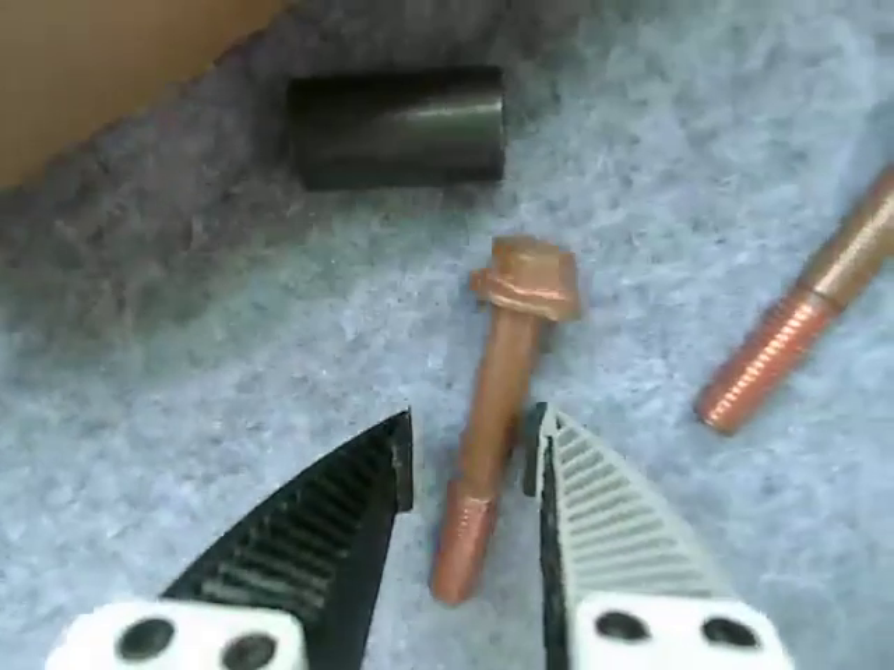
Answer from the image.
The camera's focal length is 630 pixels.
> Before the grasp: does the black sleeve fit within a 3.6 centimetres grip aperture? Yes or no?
yes
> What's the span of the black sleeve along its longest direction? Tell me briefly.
Around 3.1 centimetres, longest side.
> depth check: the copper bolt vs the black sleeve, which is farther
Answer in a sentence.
The more distant is the copper bolt.
